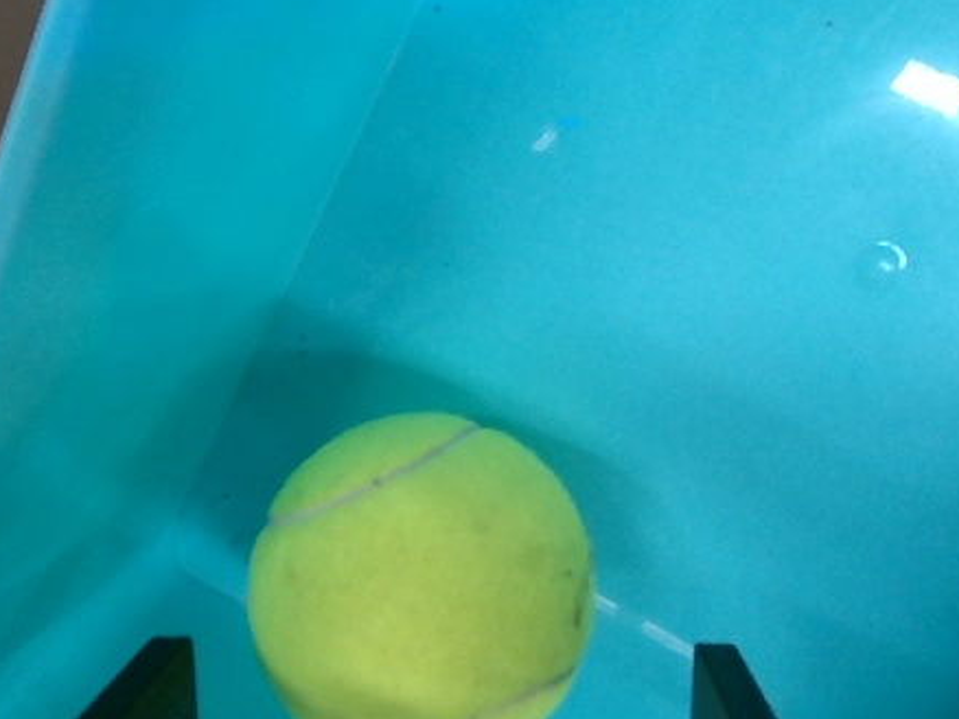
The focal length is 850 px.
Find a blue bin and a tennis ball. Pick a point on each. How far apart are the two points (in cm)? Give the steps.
Blue bin: pixel (787, 154), depth ≈ 16.8 cm
Tennis ball: pixel (421, 588), depth ≈ 14.2 cm
Difference across the image ≈ 10.5 cm
Depth difference = 16.8 − 14.2 = 2.6 cm
Distance = √(difference across the image² + depth difference²) = √(10.5² + 2.6²) = 10.8 cm
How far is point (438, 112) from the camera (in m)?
0.170
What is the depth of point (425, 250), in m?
0.178
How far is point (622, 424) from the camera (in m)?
0.188
